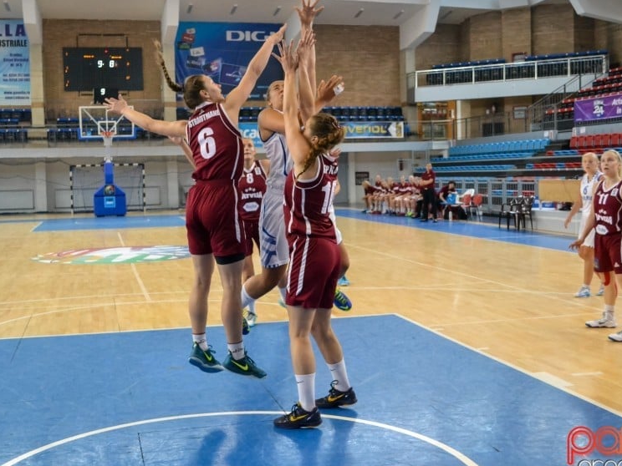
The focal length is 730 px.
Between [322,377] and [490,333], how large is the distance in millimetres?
2134

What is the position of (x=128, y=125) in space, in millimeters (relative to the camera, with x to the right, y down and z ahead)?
(-7622, -4483, 30167)

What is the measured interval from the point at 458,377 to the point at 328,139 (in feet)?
7.07

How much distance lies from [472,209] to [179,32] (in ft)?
52.0

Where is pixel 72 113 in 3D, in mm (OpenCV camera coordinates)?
(-10303, -5143, 31182)

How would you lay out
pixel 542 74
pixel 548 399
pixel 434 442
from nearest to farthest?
pixel 434 442 → pixel 548 399 → pixel 542 74

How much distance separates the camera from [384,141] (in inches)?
1303

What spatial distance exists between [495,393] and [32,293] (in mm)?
6696

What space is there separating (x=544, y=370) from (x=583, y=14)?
25539mm

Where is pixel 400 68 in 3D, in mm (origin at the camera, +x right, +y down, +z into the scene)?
(4238, -7864, 34523)

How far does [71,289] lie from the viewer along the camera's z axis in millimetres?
9674

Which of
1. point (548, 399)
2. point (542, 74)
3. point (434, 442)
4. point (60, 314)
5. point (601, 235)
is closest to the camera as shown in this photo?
point (434, 442)

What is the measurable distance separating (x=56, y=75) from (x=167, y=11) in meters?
6.32

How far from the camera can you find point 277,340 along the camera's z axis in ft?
21.3

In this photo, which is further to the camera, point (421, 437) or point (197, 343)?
point (197, 343)

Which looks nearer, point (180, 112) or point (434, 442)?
point (434, 442)

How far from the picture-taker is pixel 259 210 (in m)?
6.86

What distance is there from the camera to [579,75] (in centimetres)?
2793

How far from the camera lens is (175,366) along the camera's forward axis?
5.56 metres

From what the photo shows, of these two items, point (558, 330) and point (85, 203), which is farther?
point (85, 203)

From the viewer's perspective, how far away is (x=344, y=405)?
453 centimetres

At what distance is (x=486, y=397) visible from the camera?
4643 millimetres

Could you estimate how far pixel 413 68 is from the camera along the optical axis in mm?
33967
